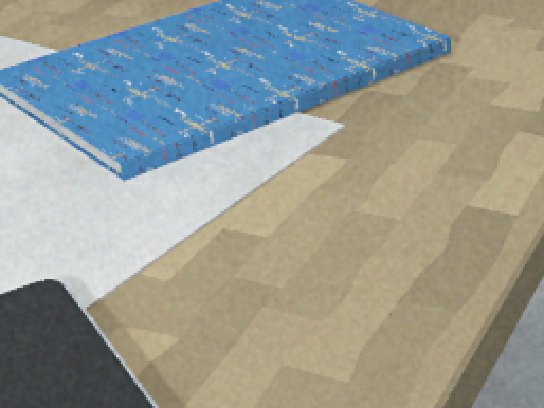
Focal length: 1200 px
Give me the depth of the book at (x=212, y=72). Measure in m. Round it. 0.68
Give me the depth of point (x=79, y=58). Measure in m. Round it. 0.71
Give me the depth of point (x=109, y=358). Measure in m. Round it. 0.46
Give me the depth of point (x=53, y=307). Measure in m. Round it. 0.49
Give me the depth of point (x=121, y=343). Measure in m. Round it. 0.48
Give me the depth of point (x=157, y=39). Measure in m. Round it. 0.73
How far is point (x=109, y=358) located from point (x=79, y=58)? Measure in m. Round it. 0.30
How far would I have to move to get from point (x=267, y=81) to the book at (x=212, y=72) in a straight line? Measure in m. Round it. 0.04
